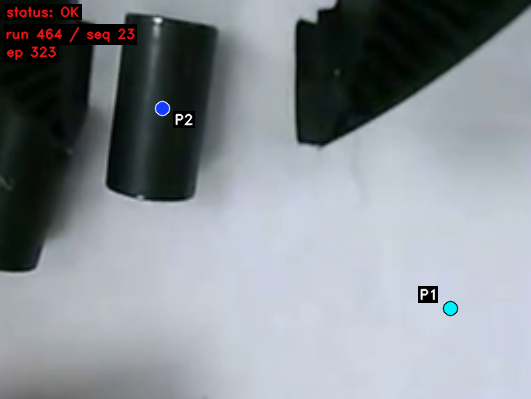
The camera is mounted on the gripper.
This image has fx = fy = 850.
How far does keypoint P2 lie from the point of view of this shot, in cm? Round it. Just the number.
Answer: 16
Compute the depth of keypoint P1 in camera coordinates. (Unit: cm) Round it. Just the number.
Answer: 19
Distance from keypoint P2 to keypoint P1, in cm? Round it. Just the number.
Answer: 8
